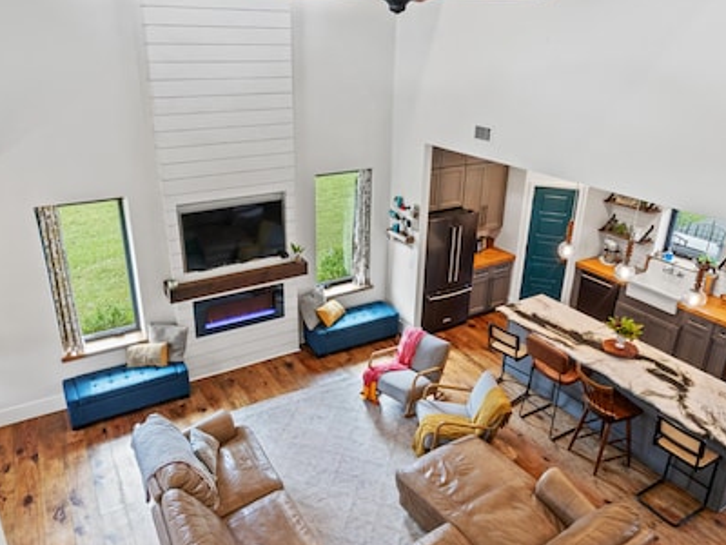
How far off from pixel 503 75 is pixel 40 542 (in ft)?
19.0

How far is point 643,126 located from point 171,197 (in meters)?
4.52

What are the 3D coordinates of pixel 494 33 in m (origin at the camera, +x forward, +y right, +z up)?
(5.32, 1.29, 2.35)

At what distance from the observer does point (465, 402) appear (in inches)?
249

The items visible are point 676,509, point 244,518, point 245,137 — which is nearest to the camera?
point 244,518

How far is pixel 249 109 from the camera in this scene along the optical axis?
5.93 m

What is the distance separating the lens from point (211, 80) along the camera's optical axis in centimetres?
564

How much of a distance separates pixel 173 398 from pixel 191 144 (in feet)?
9.32

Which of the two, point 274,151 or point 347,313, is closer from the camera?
point 274,151

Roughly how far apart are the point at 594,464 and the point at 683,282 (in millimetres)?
2670

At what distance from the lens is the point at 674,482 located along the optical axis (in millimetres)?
5299

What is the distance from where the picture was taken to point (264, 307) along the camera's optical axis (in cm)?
697

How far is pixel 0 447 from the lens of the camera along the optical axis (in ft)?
18.2

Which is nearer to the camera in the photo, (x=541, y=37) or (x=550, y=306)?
(x=541, y=37)

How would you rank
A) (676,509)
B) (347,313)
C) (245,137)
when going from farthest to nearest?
(347,313) > (245,137) > (676,509)

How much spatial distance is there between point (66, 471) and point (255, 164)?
3608 mm

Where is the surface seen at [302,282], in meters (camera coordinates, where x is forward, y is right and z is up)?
(7.11, -0.79, -0.12)

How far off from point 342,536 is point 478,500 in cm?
120

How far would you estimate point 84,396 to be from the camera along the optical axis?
18.9ft

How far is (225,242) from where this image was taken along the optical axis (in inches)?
251

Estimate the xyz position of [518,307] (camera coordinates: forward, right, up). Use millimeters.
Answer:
(6566, 1835, -408)

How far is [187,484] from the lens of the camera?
3.81 m

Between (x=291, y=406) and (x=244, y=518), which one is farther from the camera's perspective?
(x=291, y=406)
